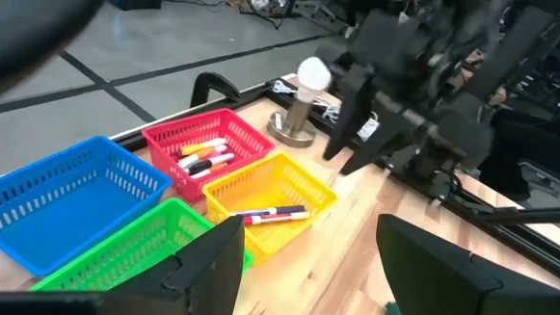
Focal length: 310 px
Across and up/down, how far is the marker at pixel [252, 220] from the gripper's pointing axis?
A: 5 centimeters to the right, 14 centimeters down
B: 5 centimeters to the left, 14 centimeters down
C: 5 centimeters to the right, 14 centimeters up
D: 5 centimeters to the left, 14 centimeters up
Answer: B: 5 centimeters to the left, 14 centimeters down
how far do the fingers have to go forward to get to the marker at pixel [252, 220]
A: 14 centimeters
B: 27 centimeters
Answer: B: 27 centimeters
